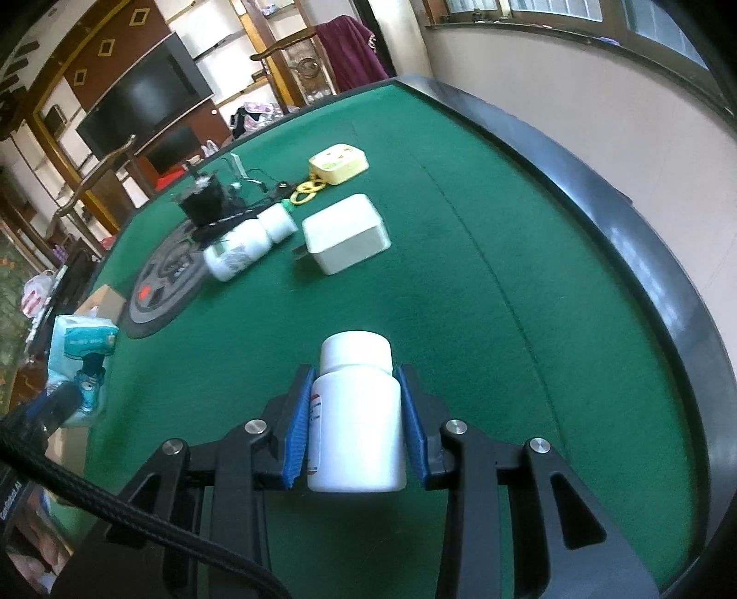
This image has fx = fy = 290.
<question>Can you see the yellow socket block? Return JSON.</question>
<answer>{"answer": true}</answer>
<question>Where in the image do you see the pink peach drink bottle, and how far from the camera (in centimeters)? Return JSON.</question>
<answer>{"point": null, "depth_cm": null}</answer>
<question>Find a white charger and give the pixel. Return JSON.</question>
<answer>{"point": [346, 240]}</answer>
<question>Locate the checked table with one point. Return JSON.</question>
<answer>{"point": null}</answer>
